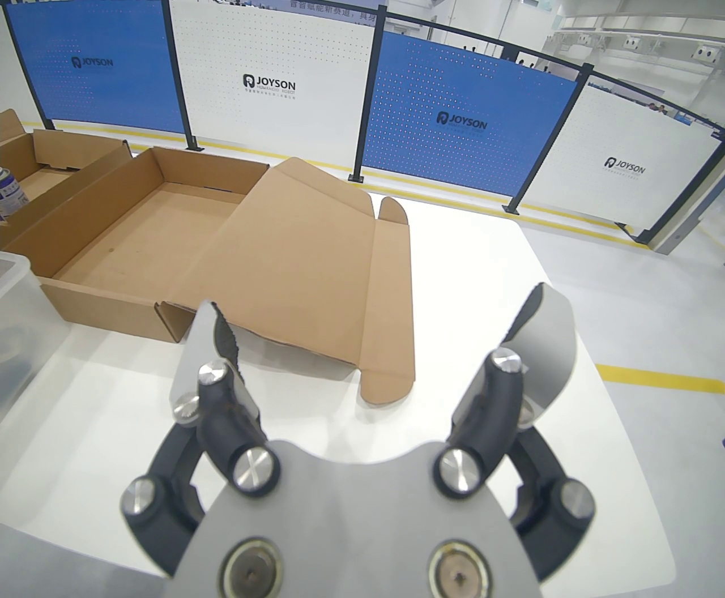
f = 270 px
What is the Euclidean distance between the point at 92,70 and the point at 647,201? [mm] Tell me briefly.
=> A string stretched from the point at 92,70 to the point at 647,201 would measure 4909 mm.
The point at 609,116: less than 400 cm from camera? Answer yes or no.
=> Yes
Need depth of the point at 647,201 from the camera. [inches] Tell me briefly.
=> The point at 647,201 sits 90.0 in from the camera.
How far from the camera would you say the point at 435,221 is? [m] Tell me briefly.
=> From the viewpoint of this photo, the point at 435,221 is 0.553 m away.
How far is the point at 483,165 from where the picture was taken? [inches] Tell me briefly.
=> The depth of the point at 483,165 is 89.5 in.
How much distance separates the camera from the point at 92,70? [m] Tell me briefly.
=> From the viewpoint of this photo, the point at 92,70 is 1.940 m away.
